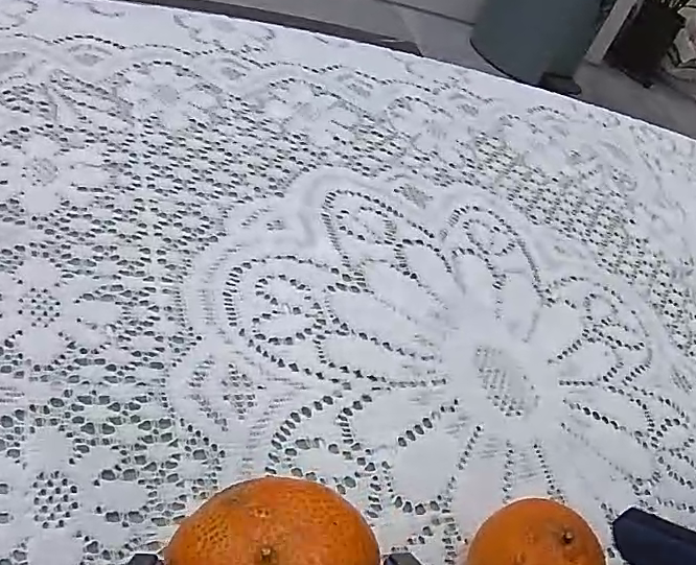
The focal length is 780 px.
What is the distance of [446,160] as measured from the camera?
42.2cm

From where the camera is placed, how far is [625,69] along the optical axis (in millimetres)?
2029

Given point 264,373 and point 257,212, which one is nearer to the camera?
point 264,373

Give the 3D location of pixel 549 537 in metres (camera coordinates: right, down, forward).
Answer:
(0.061, 0.073, 0.217)

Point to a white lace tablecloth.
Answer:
(67, 274)

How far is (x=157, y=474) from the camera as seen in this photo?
0.23 m

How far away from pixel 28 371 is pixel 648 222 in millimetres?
381

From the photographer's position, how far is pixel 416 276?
334mm

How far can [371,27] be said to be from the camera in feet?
5.26

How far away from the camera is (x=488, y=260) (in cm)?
36.8

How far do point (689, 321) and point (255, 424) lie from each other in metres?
0.27

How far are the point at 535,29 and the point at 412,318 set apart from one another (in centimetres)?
146.9

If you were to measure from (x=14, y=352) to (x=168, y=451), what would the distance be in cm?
6.0

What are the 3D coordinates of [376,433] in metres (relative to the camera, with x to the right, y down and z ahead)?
(0.010, 0.052, 0.267)

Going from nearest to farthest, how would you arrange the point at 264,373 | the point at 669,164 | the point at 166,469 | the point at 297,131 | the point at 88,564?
the point at 88,564 < the point at 166,469 < the point at 264,373 < the point at 297,131 < the point at 669,164

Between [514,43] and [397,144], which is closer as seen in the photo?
[397,144]

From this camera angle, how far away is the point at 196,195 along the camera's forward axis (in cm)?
32.4

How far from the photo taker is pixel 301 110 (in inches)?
15.96
